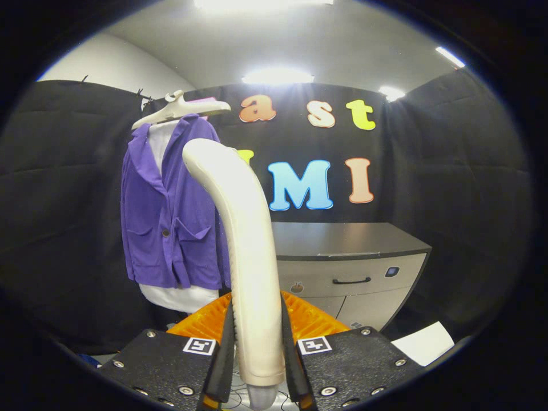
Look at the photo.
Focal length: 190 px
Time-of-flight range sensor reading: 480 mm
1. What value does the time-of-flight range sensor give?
480 mm
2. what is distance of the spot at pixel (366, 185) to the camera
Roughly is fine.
approximately 1.03 m
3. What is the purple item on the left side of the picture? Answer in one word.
Jacket
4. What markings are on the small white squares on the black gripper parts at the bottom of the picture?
Black-and-white square marker patterns
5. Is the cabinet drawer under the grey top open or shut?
The drawer is shut.
